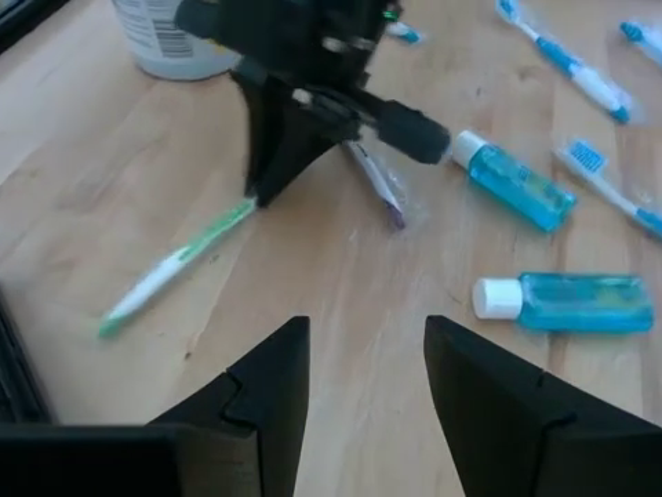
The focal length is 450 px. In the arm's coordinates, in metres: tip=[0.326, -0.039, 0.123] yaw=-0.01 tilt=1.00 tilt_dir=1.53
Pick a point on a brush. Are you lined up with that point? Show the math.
Brush: at (175, 262)
Spot straight below the gripper: (333, 456)
Gap right in the image: about -0.095 m
Gap up in the image: about 0.110 m
Image right, in the arm's axes = (cos(yaw), sin(yaw)) = (cos(-0.01), sin(-0.01)) = (1.000, -0.010)
Image up, in the arm's axes = (-sin(yaw), cos(yaw)) = (0.010, 1.000)
Move = gap right * image right + gap up * image up = -0.095 * (1.000, -0.010) + 0.110 * (0.010, 1.000) = (-0.094, 0.111) m
Goal = tip + move = (0.326, -0.039) + (-0.094, 0.111) = (0.232, 0.072) m
Distance to move = sqrt((-0.094)^2 + 0.111^2) = 0.145 m
Lined up (within 0.02 m)? 0.145 >= 0.02, so no
